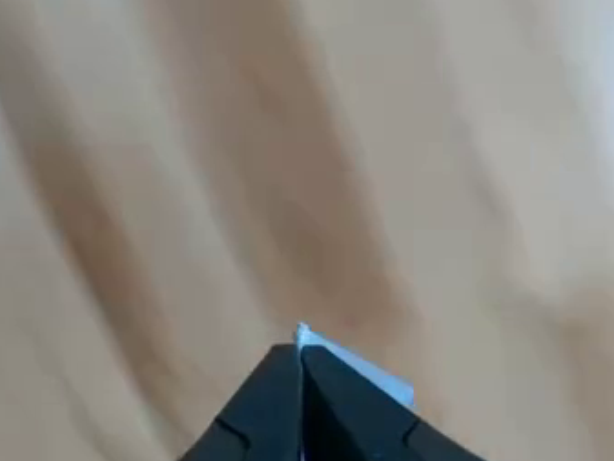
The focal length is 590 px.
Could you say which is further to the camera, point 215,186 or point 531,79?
point 531,79

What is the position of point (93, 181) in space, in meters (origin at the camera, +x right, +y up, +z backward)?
(-0.057, 0.013, -0.153)

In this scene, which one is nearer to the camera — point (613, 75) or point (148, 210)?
point (148, 210)

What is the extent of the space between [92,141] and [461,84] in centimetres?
11.2

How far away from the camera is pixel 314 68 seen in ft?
0.56

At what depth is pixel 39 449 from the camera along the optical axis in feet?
0.51

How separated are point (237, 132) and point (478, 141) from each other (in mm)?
78

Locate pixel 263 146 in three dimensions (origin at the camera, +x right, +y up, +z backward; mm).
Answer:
(-13, 24, -169)

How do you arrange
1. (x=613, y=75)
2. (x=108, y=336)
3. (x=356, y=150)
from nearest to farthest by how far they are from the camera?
(x=108, y=336)
(x=356, y=150)
(x=613, y=75)

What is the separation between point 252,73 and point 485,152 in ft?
0.26

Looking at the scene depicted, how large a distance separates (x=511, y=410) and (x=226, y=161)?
0.437 ft

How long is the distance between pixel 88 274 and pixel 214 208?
0.04 m

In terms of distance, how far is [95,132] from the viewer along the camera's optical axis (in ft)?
0.50

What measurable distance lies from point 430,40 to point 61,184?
0.12 m

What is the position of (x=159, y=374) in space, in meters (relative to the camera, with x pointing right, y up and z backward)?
(-0.043, -0.041, -0.165)

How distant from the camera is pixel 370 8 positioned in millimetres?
176

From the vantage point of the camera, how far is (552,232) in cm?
20.9

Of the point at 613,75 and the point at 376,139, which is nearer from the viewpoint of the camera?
the point at 376,139

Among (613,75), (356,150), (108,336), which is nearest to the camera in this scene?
(108,336)

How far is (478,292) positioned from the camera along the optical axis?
201 mm

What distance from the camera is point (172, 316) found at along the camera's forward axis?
165 mm

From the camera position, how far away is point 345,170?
0.18m

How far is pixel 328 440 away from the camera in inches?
3.11
